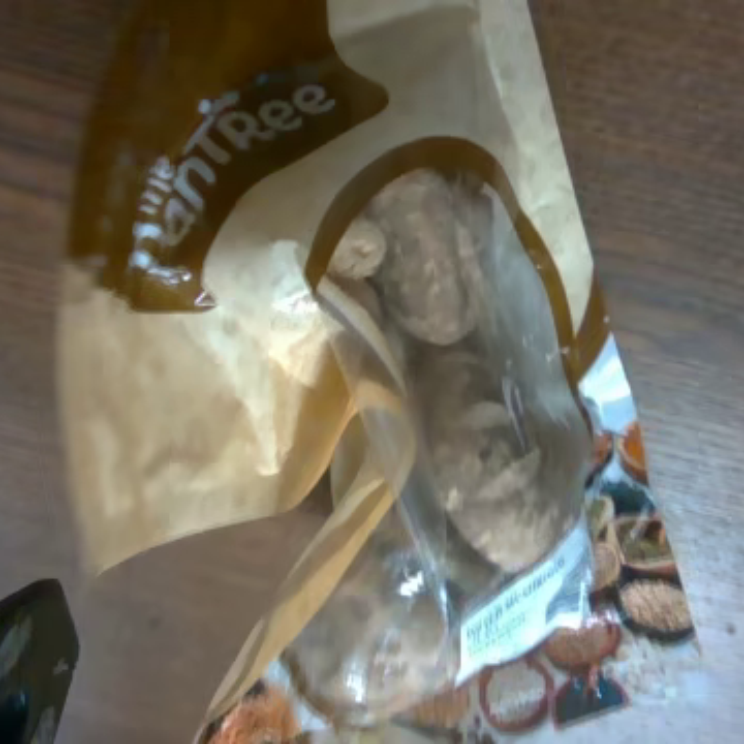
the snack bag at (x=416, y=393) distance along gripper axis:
4.8 centimetres
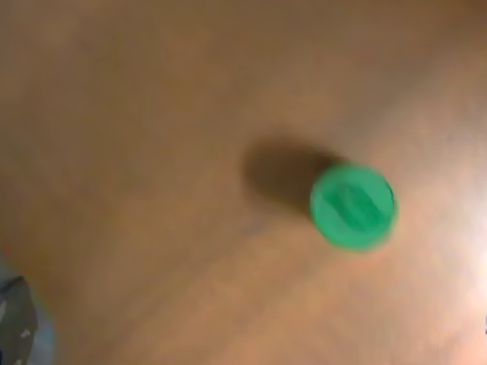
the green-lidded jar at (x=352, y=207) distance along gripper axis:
22.1 centimetres
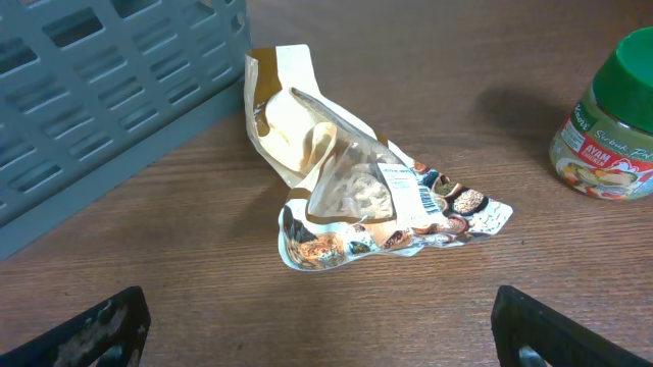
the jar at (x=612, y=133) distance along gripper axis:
10.8 centimetres
